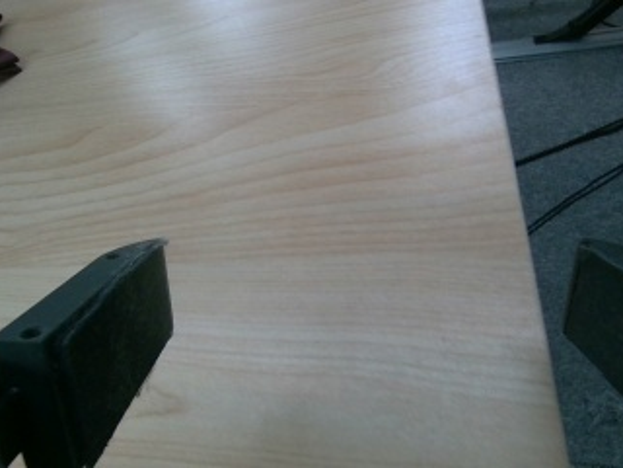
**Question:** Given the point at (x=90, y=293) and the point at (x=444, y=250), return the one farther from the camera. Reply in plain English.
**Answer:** Between the point at (x=90, y=293) and the point at (x=444, y=250), the one lying at greater depth is the point at (x=444, y=250).

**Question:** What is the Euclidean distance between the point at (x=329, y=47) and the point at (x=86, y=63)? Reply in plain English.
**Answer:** Measured in 3D, the distance from the point at (x=329, y=47) to the point at (x=86, y=63) is 16.6 centimeters.

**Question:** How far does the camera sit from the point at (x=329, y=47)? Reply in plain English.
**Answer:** As far as I can tell, the point at (x=329, y=47) is 21.8 centimeters from the camera.

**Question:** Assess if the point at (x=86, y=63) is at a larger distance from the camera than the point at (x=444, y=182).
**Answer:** yes

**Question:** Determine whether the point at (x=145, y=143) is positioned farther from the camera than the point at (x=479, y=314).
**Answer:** yes

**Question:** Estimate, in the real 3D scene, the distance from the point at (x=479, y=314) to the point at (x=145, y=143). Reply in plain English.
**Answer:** The point at (x=479, y=314) and the point at (x=145, y=143) sit about 17.1 centimeters from each other.

